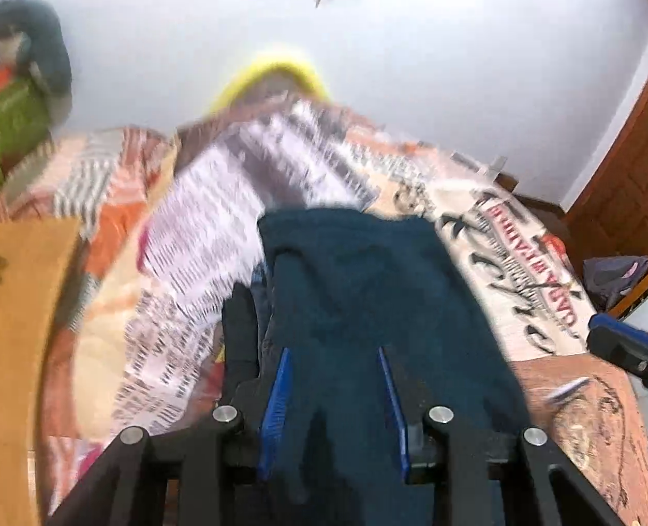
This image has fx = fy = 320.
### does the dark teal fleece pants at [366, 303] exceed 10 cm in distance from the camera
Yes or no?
Yes

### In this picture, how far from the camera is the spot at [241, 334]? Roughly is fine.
28 cm

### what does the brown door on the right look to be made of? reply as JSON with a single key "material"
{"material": "wood"}

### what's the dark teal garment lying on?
a patterned bedspread

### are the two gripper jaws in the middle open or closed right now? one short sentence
The jaws are open, with a gap between them.

